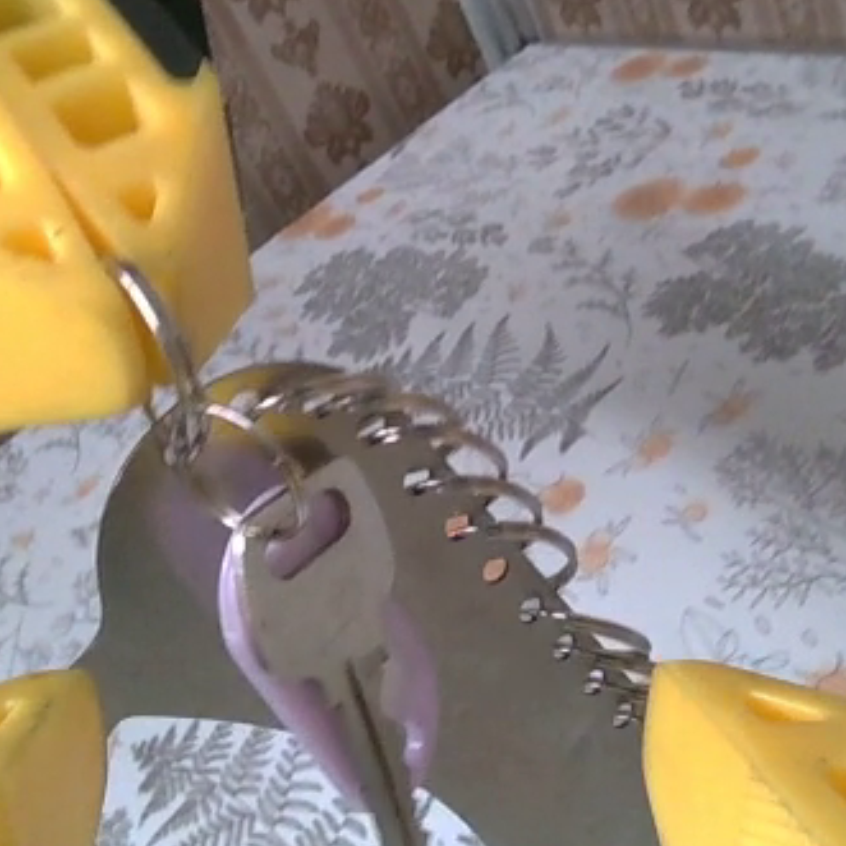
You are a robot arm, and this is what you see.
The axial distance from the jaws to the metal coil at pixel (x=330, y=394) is 1.2 in.
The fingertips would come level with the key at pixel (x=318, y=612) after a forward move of 0.7 in.
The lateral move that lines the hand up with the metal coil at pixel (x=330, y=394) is 0.2 in left.
